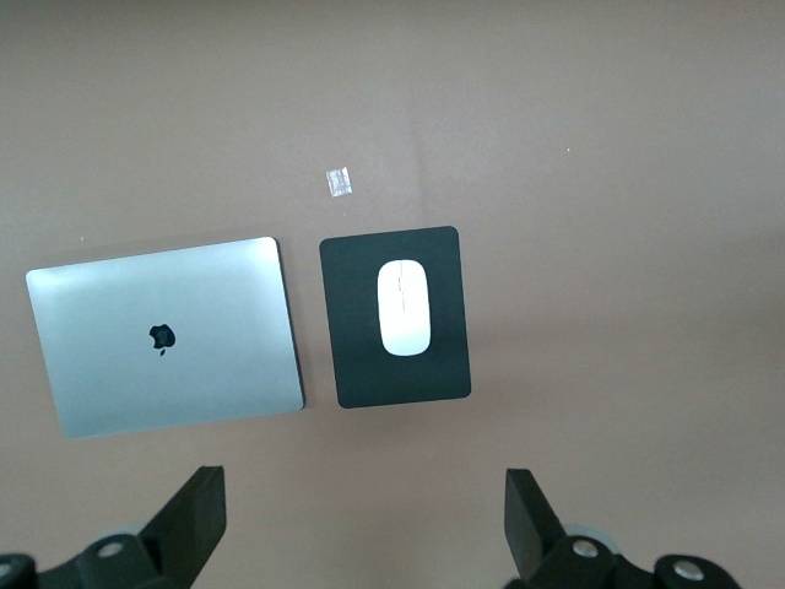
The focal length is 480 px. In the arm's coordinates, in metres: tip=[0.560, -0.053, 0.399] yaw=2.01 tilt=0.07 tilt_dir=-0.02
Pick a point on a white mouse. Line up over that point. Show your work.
White mouse: at (401, 285)
Spot straight below the gripper: (398, 301)
Error right in the image ~ 0.004 m
Error up in the image ~ 0.019 m
Image right, in the arm's axes = (cos(yaw), sin(yaw)) = (cos(2.01), sin(2.01)) = (-0.425, 0.905)
Image up, in the arm's axes = (-sin(yaw), cos(yaw)) = (-0.905, -0.425)
Move = error right * image right + error up * image up = 0.004 * (-0.425, 0.905) + 0.019 * (-0.905, -0.425) = (-0.019, -0.004) m
New position = tip + move = (0.560, -0.053) + (-0.019, -0.004) = (0.541, -0.057) m
Length of the move = sqrt((-0.019)**2 + (-0.004)**2) = 0.019 m
Lined up to begin with (within 0.02 m)? 0.019 < 0.02, so yes
